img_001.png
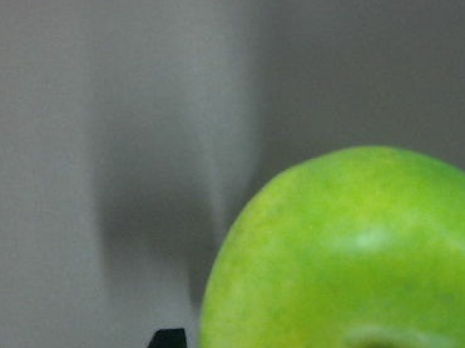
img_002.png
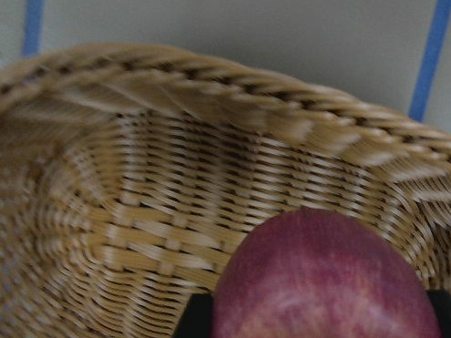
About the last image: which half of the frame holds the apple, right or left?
right
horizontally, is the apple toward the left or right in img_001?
right
